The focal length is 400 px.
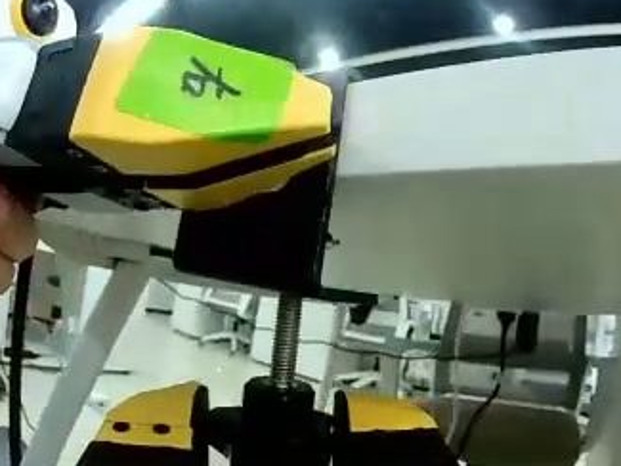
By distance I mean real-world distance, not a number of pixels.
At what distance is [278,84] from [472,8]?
3.343 meters

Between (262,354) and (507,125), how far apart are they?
3.515m

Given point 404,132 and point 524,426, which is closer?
point 404,132

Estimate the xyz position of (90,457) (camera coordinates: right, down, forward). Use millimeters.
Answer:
(-43, 47, 64)

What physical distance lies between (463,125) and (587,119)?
26mm

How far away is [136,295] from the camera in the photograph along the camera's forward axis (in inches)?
23.59

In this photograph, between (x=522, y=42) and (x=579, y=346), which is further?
(x=522, y=42)

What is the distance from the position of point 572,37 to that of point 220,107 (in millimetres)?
3457

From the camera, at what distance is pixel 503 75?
71 millimetres

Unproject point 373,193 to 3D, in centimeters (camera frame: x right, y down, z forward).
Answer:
(1.6, -0.9, 9.8)

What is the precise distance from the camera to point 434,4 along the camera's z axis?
270.0cm

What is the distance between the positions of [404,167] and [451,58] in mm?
3610

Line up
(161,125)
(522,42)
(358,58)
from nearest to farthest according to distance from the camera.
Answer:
(161,125)
(522,42)
(358,58)

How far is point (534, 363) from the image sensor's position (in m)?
1.038

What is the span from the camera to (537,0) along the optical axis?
2.334 metres

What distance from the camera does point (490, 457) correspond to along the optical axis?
70.6cm

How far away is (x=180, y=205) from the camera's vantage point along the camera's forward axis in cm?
10.0

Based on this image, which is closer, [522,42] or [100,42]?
[100,42]

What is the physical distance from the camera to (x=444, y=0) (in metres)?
2.637

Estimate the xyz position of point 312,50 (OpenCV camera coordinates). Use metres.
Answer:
(0.041, -1.730, 3.564)

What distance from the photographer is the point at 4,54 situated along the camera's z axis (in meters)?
0.065

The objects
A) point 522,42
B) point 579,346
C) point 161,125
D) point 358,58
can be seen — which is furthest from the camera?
point 358,58

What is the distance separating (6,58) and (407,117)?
0.092m
